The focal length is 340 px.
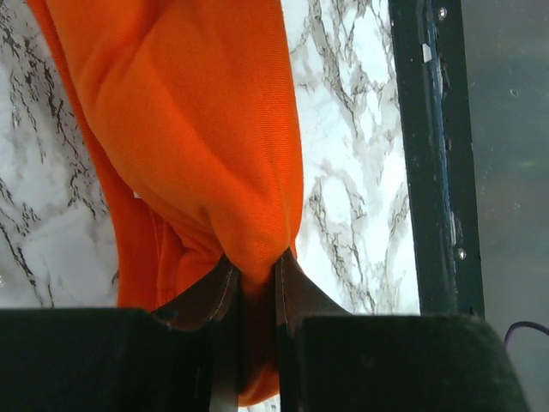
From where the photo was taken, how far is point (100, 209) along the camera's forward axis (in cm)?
15.1

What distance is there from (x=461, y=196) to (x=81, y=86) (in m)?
0.358

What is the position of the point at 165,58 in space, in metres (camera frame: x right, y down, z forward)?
(-0.036, -0.049, 0.109)

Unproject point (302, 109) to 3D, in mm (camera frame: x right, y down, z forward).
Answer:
(17, -66, 221)

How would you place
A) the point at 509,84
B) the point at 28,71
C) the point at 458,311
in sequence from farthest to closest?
the point at 509,84 > the point at 458,311 > the point at 28,71

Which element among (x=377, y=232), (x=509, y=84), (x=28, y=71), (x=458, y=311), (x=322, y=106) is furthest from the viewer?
(x=509, y=84)

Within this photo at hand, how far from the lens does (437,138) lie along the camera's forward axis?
0.325m

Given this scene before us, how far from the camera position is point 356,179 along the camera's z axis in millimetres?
255

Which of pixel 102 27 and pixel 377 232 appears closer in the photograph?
pixel 102 27

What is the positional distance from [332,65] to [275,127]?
0.504 feet

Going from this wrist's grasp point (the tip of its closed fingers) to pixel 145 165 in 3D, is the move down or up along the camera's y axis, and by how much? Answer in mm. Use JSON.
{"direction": "up", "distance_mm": 34}

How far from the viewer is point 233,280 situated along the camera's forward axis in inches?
3.99

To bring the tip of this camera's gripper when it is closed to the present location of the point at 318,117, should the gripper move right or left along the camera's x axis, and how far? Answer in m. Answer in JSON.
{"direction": "right", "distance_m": 0.035}

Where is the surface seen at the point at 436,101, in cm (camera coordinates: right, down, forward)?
(15.3, -10.4, 32.0)

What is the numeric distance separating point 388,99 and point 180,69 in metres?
0.215

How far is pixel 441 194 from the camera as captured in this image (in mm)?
334

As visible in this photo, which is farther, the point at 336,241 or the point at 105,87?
the point at 336,241

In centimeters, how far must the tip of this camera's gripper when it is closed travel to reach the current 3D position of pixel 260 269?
4.0

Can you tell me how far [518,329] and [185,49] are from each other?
56.9 centimetres

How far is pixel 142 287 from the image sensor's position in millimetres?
155

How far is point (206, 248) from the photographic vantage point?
137 mm

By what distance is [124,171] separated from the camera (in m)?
0.122

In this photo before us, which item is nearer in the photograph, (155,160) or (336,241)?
(155,160)

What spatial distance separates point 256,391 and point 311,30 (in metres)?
0.215

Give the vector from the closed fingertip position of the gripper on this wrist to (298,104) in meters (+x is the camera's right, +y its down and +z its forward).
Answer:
(0.020, -0.088, 0.070)

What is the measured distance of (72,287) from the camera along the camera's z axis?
14.5 cm

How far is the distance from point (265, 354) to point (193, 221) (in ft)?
0.175
